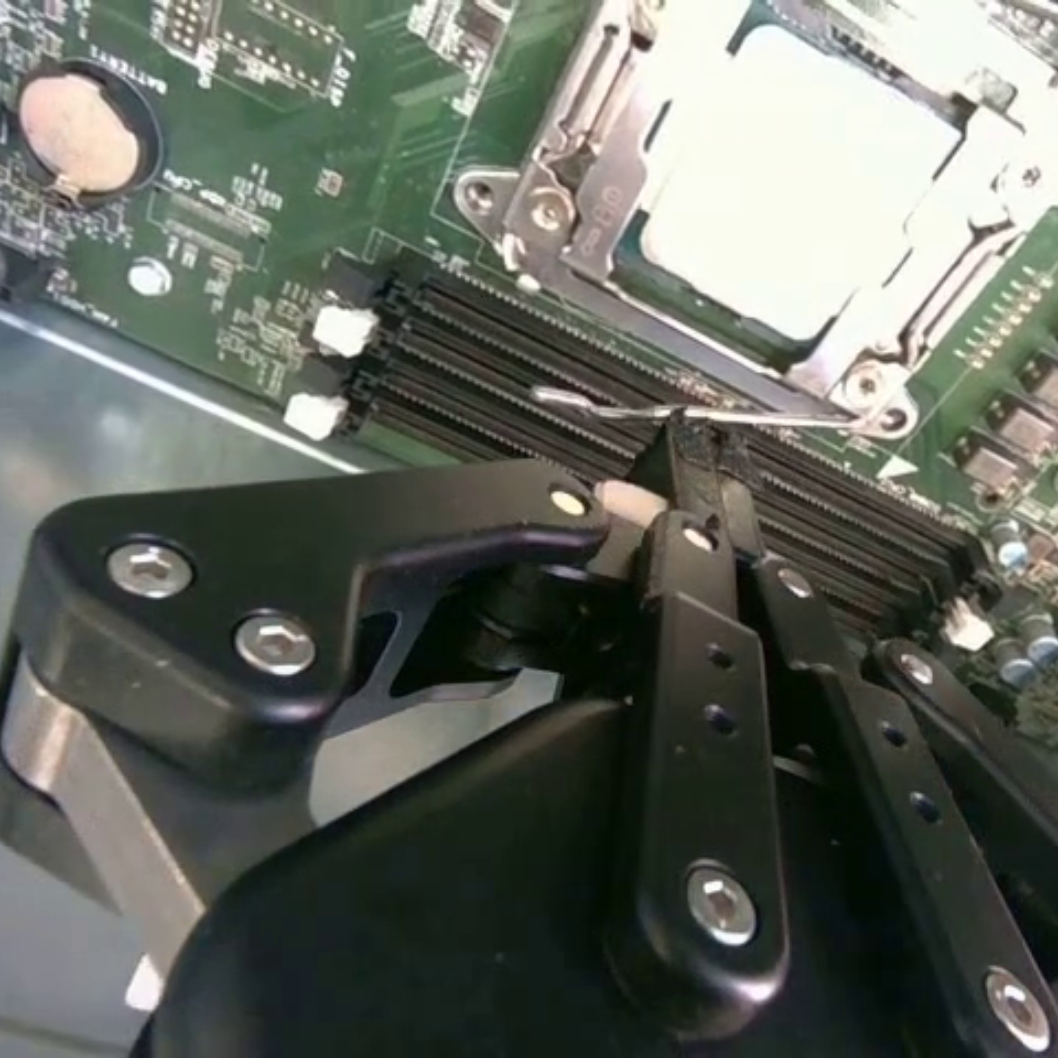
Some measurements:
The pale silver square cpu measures 4 cm across.
